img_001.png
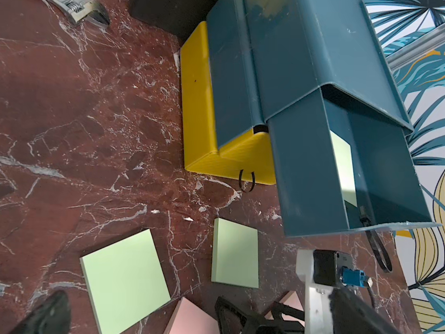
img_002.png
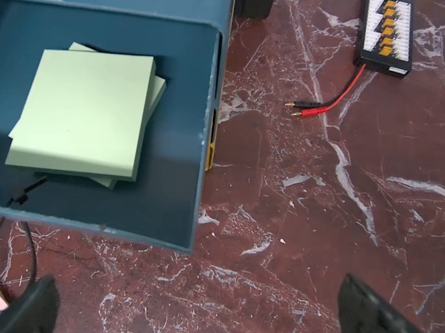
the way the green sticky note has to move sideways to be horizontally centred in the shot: right.
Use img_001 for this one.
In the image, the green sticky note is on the left.
